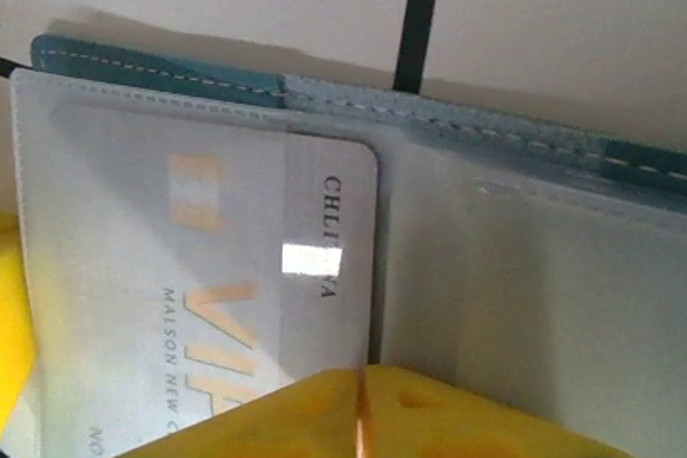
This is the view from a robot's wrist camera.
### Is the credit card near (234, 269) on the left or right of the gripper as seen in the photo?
left

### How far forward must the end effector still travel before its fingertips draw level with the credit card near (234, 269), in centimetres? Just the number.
1.1

